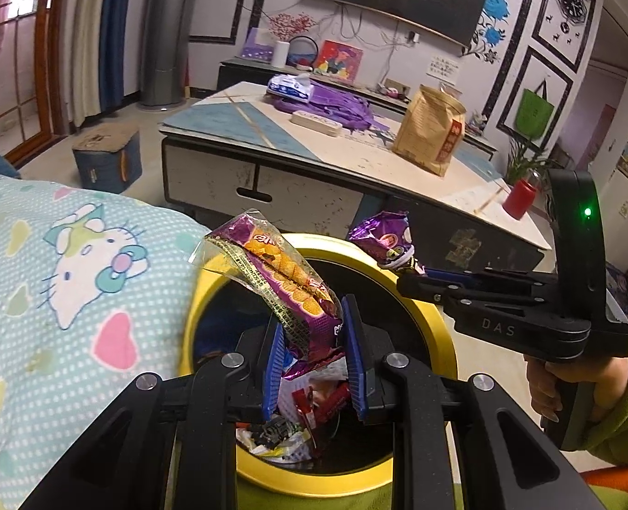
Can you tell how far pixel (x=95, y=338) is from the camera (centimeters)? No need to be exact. 12 cm
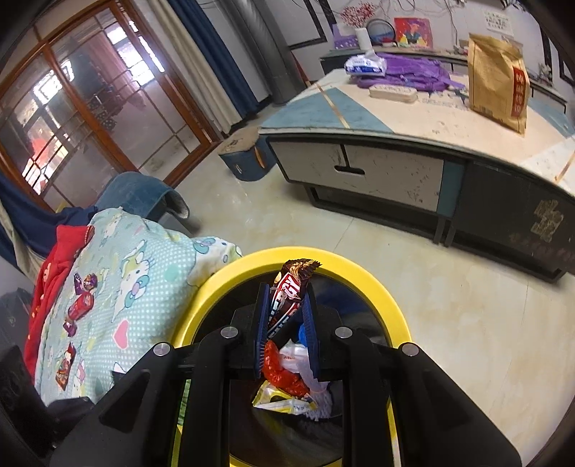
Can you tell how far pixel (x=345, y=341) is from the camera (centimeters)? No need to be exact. 7 cm
